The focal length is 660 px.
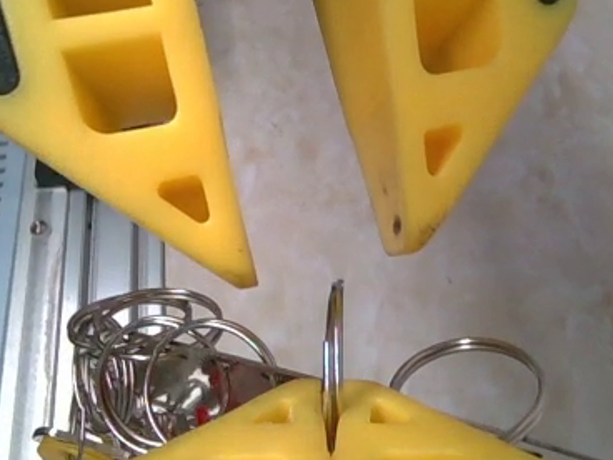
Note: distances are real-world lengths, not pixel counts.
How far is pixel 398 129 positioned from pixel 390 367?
1.062 feet

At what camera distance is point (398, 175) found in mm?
83

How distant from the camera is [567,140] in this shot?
0.469 m

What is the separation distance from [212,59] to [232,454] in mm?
444

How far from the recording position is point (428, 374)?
1.271 ft

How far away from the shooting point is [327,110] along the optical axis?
470 mm

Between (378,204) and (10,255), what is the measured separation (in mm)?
366

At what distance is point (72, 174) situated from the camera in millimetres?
76

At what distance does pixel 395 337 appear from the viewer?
1.300 feet

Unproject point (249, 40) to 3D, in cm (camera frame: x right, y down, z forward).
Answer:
(-4.4, -14.6, 49.7)

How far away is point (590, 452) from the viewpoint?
0.371 m

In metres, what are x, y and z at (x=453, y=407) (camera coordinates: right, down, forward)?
(0.084, 0.100, 0.379)

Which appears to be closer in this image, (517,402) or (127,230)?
(517,402)

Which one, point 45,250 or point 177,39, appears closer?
point 177,39

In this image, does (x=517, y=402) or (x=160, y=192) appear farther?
(x=517, y=402)

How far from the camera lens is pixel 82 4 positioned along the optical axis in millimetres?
78

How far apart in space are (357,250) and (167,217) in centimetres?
34.6

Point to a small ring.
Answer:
(330, 337)
